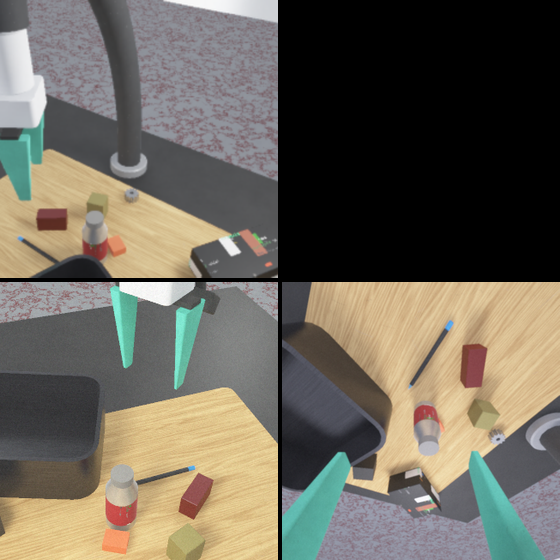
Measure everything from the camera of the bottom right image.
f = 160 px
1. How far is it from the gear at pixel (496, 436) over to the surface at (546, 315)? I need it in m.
0.213 meters.
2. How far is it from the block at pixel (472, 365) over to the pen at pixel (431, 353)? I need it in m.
0.064 meters.
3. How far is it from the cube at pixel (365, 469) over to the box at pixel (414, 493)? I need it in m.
0.139 meters.
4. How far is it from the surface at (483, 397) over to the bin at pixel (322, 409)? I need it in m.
0.304 meters.
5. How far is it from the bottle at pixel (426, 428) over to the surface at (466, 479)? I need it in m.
0.294 meters.
